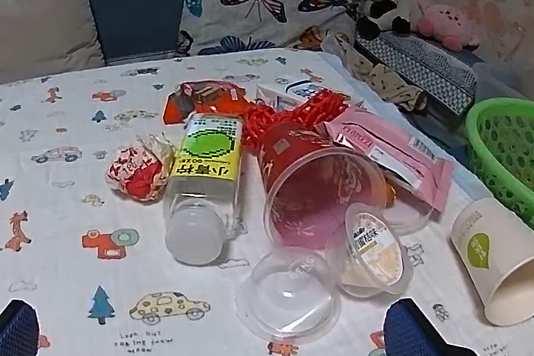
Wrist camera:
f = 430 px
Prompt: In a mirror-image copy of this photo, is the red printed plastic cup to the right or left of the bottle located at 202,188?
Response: left

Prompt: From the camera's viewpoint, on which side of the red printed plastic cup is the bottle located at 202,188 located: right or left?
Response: left

